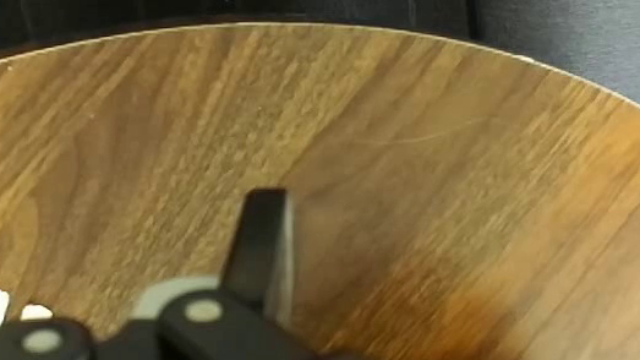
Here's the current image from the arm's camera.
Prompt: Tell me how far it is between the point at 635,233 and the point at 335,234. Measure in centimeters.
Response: I get 14.8 cm.

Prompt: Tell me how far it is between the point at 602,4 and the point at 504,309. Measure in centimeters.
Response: I get 77.1 cm.

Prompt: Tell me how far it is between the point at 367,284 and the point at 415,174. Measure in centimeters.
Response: I get 5.2 cm.

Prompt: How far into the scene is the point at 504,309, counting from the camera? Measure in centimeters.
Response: 41.2 cm, roughly.

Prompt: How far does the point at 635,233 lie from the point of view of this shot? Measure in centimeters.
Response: Somewhere near 41.7 cm.

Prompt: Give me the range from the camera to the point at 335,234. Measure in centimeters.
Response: Estimated at 37.4 cm.

